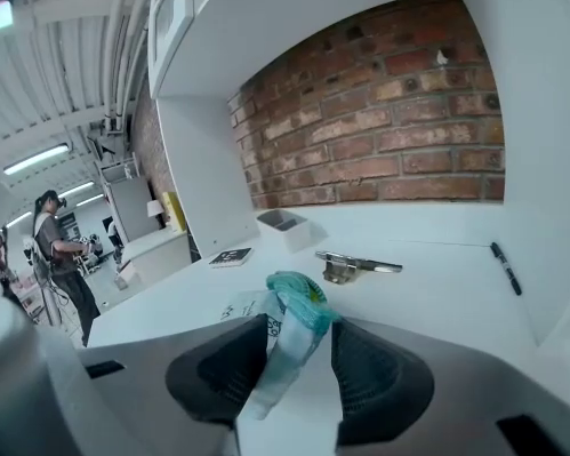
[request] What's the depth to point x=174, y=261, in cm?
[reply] 115.1
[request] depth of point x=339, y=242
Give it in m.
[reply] 0.392
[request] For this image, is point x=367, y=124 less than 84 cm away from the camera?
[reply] Yes.
